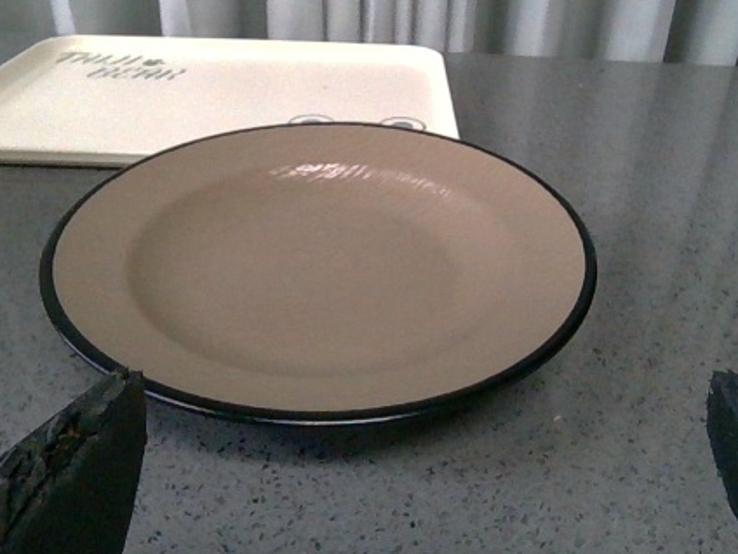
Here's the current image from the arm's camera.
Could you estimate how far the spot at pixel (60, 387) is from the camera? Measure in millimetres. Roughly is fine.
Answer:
Approx. 280 mm.
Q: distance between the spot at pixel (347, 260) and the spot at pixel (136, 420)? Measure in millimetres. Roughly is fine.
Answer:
Approx. 238 mm.
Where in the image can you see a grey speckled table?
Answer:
(702, 244)
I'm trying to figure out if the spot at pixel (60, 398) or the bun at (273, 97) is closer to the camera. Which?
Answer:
I don't see a bun.
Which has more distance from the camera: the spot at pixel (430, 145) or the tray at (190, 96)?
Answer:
The tray at (190, 96).
